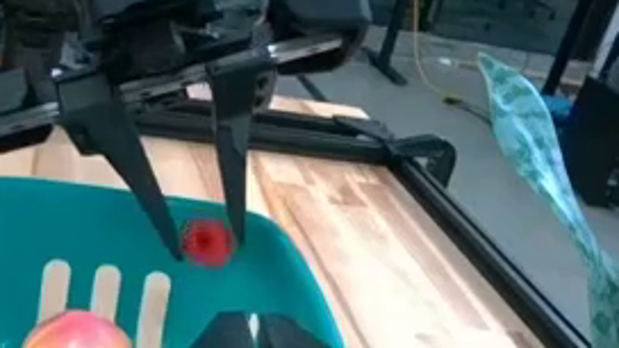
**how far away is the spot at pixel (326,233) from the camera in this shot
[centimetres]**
around 74.0 centimetres

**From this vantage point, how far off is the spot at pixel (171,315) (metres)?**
around 0.462 metres

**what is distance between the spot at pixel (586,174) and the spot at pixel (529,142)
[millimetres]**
around 3150 millimetres

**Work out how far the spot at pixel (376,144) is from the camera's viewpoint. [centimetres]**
around 93.6 centimetres

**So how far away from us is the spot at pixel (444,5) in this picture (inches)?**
around 190.7 inches

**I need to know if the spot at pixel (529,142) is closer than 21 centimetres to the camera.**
no

